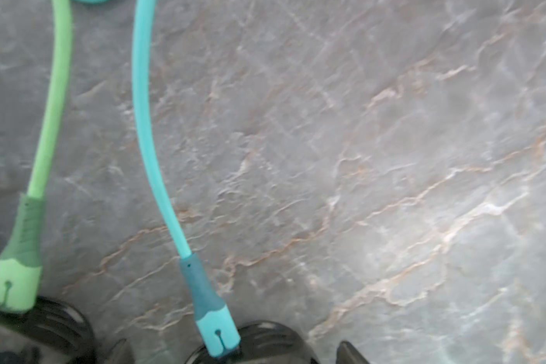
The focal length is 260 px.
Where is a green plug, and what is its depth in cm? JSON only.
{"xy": [16, 280], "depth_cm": 7.1}
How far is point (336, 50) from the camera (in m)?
0.093
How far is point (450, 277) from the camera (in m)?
0.110
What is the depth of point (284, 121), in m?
0.093
